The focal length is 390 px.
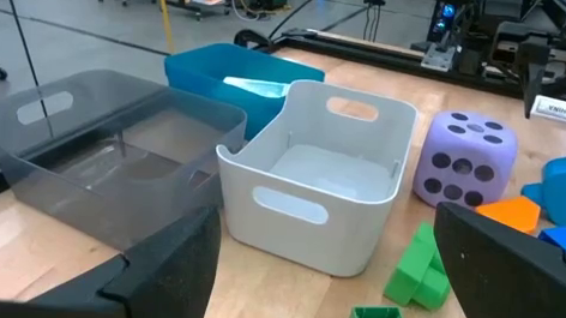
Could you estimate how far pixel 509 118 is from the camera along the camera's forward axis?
1.960 feet

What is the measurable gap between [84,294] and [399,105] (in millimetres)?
394

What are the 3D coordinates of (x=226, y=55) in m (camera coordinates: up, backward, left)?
(0.155, -0.582, 0.086)

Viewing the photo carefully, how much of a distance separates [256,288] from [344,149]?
8.75 inches

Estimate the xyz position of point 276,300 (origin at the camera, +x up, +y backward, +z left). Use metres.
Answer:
(-0.103, -0.285, 0.005)

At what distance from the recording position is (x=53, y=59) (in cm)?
294.1

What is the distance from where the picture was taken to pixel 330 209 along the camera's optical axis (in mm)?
272

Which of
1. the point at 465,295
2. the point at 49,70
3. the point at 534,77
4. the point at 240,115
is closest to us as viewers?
the point at 465,295

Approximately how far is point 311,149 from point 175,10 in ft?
14.83

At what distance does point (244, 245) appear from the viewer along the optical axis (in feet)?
1.08

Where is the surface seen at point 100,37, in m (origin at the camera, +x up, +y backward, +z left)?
(1.081, -3.443, 1.631)

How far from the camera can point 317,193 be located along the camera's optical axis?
26.8 centimetres

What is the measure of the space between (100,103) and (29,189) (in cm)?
12.5

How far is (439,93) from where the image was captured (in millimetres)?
664

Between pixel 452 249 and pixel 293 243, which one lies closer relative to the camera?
pixel 452 249

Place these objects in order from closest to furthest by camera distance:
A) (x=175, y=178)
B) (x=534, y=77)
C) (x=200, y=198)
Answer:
(x=175, y=178)
(x=200, y=198)
(x=534, y=77)

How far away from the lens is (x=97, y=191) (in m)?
0.29

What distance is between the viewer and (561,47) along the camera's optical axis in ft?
1.33

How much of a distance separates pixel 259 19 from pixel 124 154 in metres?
4.19

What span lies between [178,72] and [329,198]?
0.31 meters

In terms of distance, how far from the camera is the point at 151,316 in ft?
0.22

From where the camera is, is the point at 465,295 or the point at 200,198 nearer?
the point at 465,295

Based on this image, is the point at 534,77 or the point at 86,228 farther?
the point at 534,77
